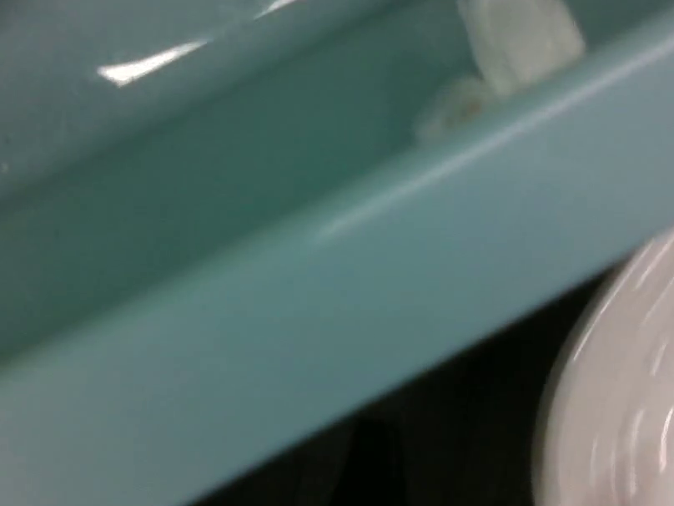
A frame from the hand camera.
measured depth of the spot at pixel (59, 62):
12.6 centimeters
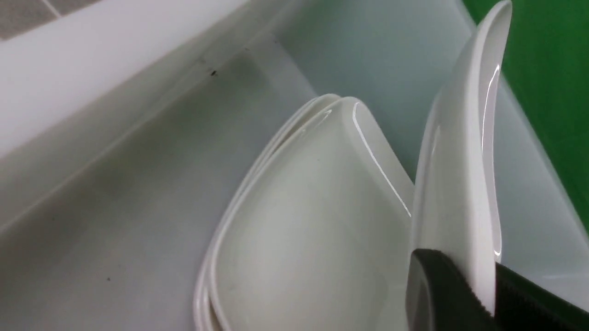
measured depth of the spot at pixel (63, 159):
20.9 centimeters
